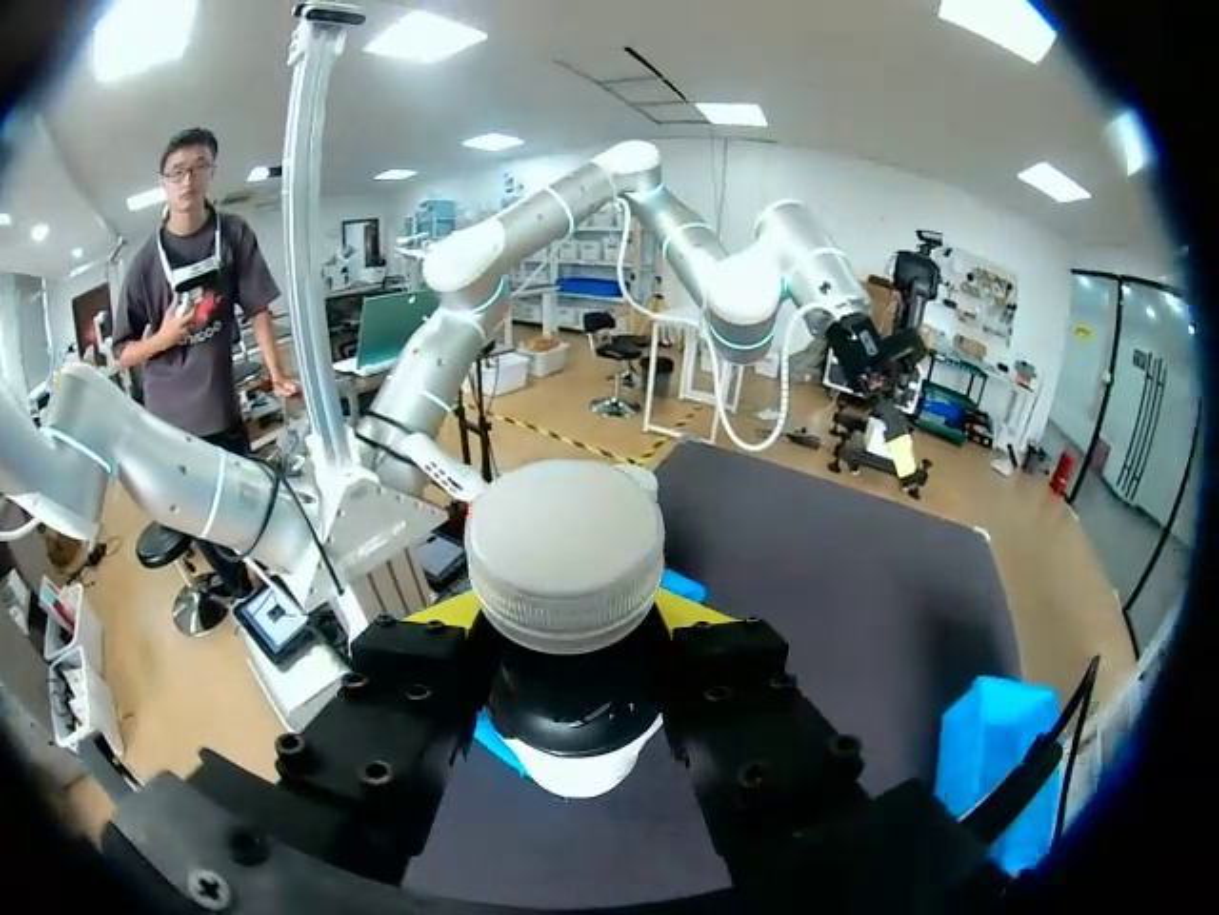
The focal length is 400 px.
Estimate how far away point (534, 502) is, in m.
0.084
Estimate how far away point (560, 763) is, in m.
0.093
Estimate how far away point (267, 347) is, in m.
0.925
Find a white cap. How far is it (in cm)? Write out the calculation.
Pixel: (564, 534)
Edges: (469, 557), (661, 557)
Size in the image = 661 - 469 = 192 px
Physical size: about 3.8 cm
Depth = focal length * physical size / size in the image = 400 * 3.8 / 192 = 7.9 cm
